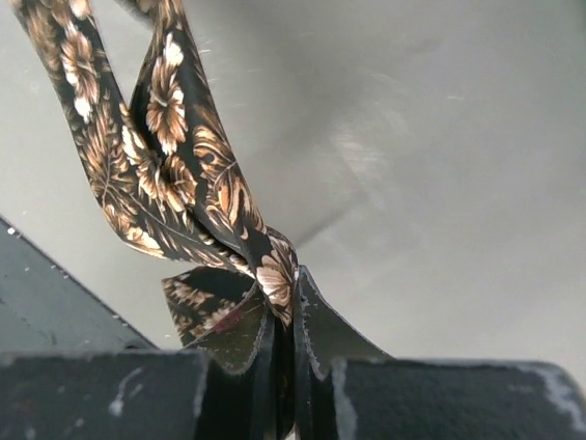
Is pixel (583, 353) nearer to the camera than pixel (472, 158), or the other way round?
pixel (472, 158)
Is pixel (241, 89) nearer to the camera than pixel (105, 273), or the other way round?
pixel (241, 89)
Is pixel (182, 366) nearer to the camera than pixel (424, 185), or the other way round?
pixel (182, 366)
